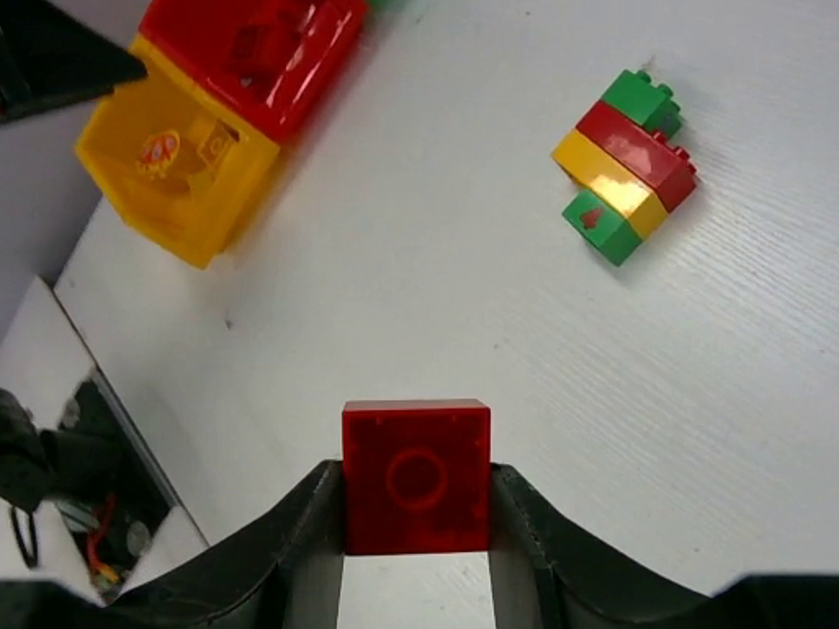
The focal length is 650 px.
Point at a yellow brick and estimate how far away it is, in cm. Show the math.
Position in the image: (591, 167)
Edge pixels: (562, 140), (660, 225)
Apparent span = √((660 - 562)² + (225 - 140)²) = 130 px
Actual span ≈ 7.0 cm
Depth = focal length · actual span / apparent span = 650 · 7.0 / 130 = 35.0 cm
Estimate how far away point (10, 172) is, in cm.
66.3
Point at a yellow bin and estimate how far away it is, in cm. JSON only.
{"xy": [183, 169], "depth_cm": 57.2}
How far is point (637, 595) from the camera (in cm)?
7.2
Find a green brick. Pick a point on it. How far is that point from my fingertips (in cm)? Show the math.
Where the fingertips would meet: at (416, 476), depth ≈ 14.9 cm
Green brick: at (594, 218), depth ≈ 33.3 cm
Ahead = object depth - fingertip depth = 33.3 - 14.9 = 18.4 cm
Right of the fingertips ≈ 9.2 cm
Down from the fingertips ≈ -10.8 cm
Distance = √(ahead² + right² + down²) = √(18.4² + 9.2² + (-10.8)²) = 23.2 cm
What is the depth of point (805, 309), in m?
0.299
